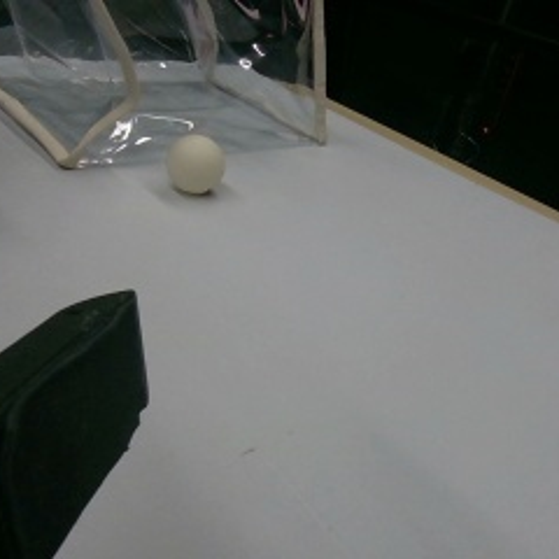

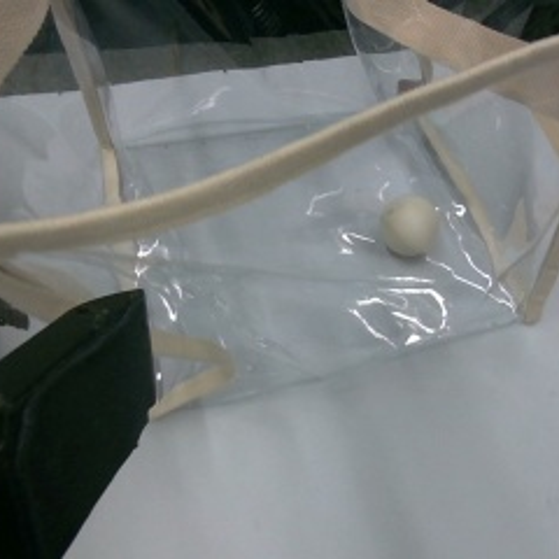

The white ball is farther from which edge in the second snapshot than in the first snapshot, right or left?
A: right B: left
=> B
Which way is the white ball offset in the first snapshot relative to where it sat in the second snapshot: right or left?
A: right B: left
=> B
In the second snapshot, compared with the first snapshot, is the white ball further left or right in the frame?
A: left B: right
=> B
